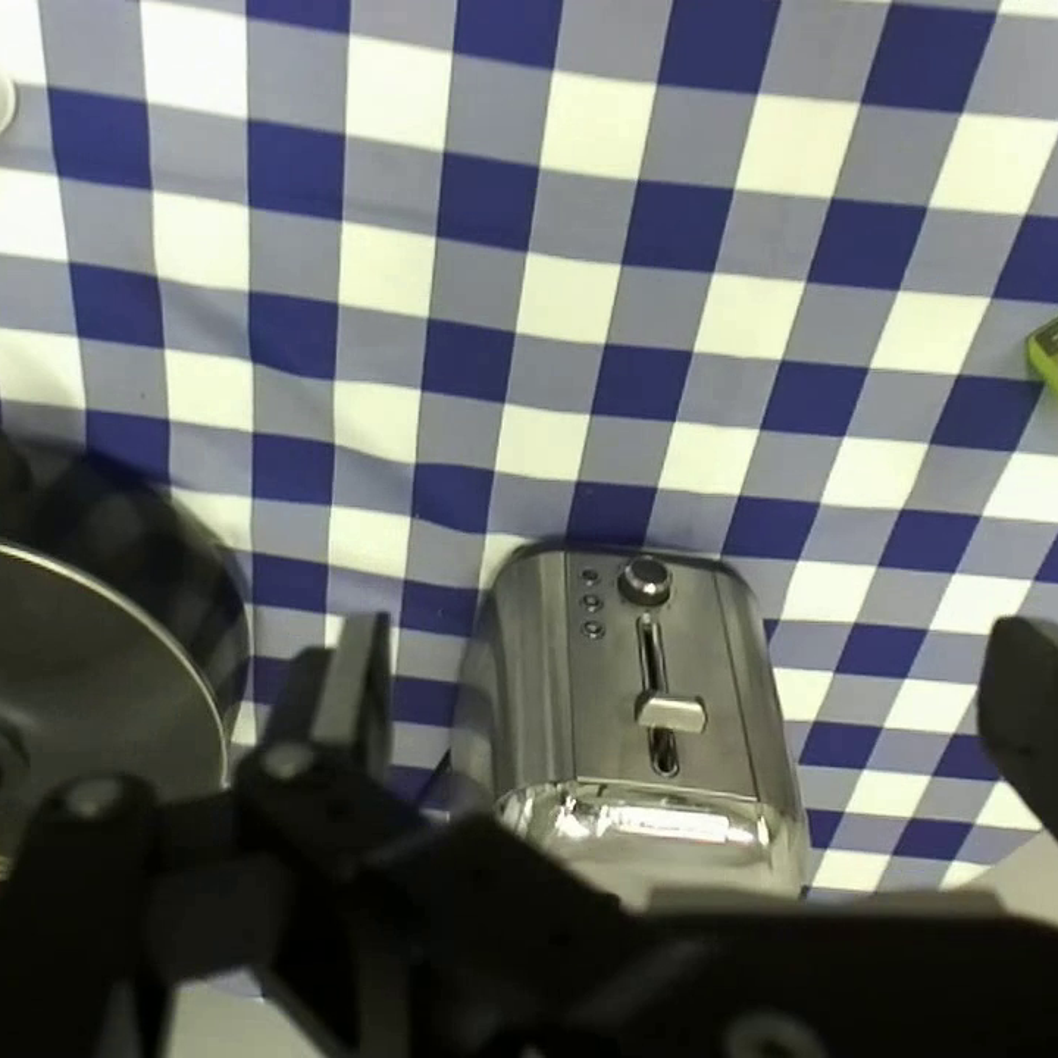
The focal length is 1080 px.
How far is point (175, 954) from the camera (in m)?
0.11
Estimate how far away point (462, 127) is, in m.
0.47
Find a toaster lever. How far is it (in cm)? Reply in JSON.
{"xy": [673, 713], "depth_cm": 46.8}
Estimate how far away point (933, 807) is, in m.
0.70
